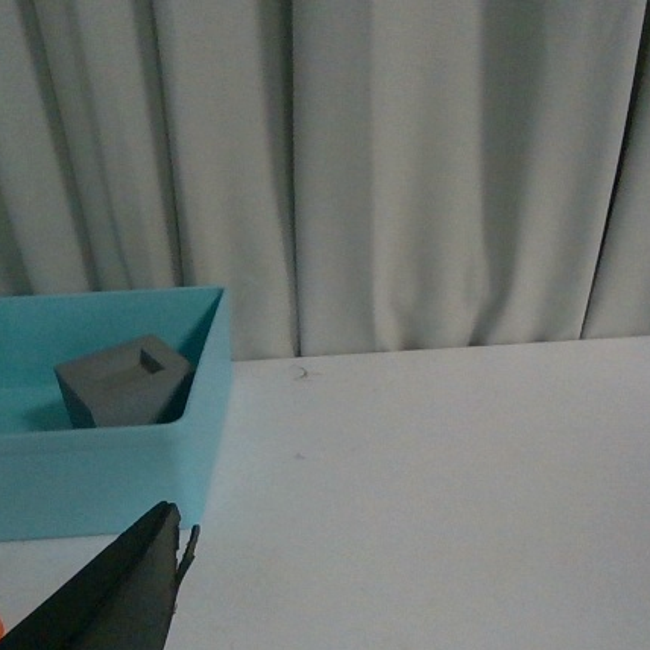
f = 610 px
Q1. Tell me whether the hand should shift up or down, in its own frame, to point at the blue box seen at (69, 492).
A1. down

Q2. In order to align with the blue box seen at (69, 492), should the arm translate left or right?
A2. left

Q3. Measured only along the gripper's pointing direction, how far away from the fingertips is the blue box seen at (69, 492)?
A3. 24.4 cm

